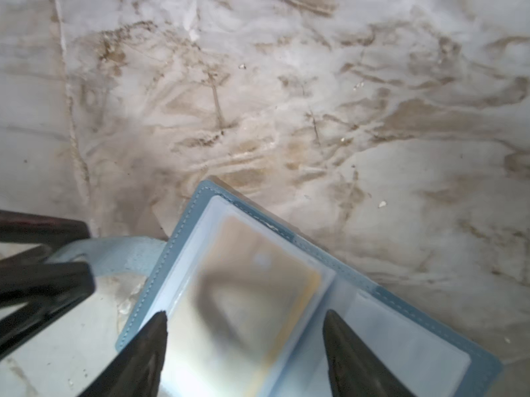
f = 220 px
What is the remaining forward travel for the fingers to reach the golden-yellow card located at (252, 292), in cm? 1.9
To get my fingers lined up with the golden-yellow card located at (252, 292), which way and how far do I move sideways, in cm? 0.5 right
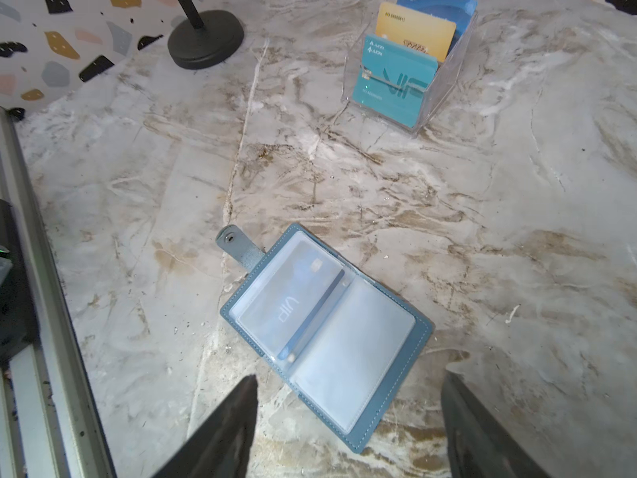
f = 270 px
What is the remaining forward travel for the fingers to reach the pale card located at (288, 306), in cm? 12.0
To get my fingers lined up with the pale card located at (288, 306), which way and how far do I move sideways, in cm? 5.1 left
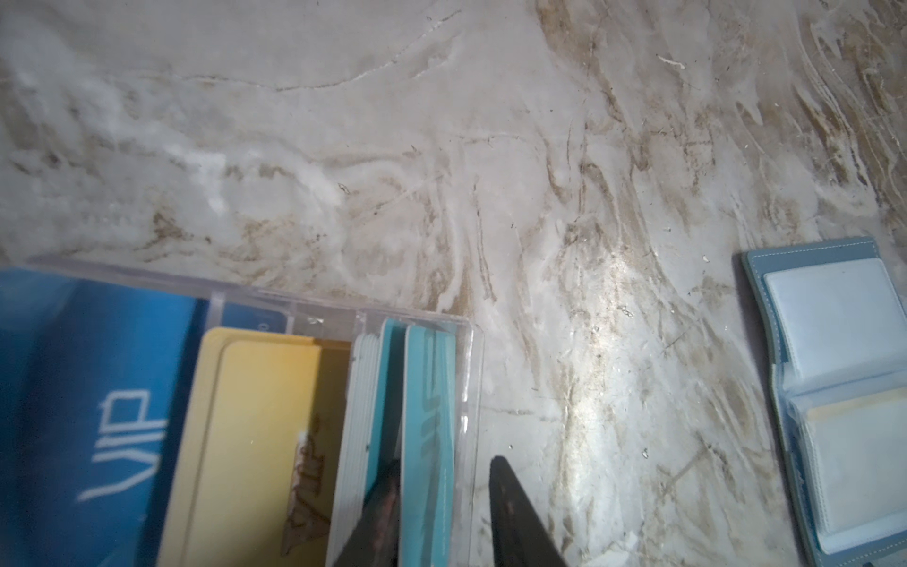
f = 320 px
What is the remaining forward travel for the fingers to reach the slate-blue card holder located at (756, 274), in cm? 9.6
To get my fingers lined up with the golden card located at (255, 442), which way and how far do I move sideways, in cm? 4.5 left
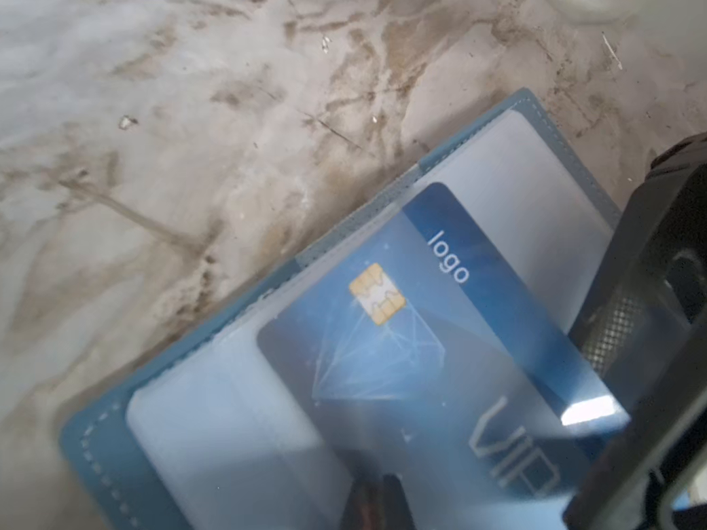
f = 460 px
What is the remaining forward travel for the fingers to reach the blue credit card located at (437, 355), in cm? 1.9
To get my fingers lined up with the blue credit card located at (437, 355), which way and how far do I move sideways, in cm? 1.5 right
